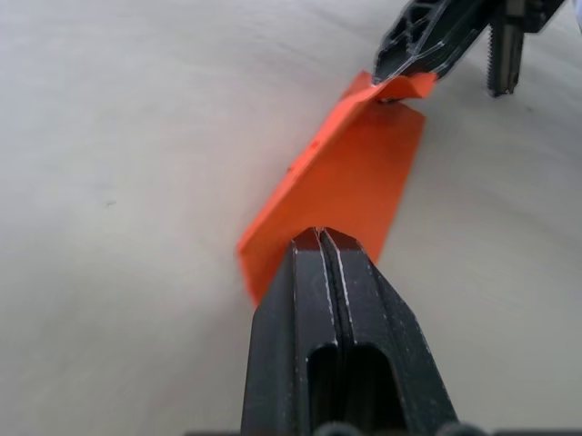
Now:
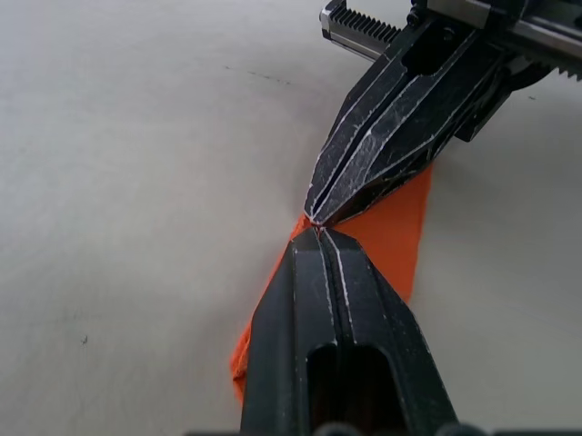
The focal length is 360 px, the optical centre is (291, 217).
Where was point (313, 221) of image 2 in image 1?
moved
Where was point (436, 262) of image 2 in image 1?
[418, 206]
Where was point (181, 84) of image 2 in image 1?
[219, 43]
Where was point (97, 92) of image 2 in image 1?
[148, 38]
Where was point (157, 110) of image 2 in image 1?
[196, 59]
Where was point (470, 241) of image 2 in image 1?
[452, 196]
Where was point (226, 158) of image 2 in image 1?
[249, 102]
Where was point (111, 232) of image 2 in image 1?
[143, 139]
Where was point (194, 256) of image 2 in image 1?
[208, 166]
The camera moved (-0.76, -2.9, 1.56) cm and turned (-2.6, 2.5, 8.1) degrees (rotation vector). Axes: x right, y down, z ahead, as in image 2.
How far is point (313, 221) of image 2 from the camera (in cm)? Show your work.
Match in image 1: it moved, so can't triangulate
Depth ≈ 10.7 cm
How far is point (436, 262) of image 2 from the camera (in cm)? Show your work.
Match in image 1: (418, 206)
Lens distortion: small
Without the rotation = (418, 206) rotated by (2.6, -2.5, -8.1) degrees = (397, 173)
Shift in y = 173 − 262 = -89 px
Pixels from centre = 173 − 217 = -44 px
Depth = (focal length × move down − pixels from centre × move ahead) / shift = (360 × (-2.9) − (-44) × 1.56) / (-89) = (-1044 − (-68.64)) / (-89) = -975.36 / (-89) = 11.0 cm
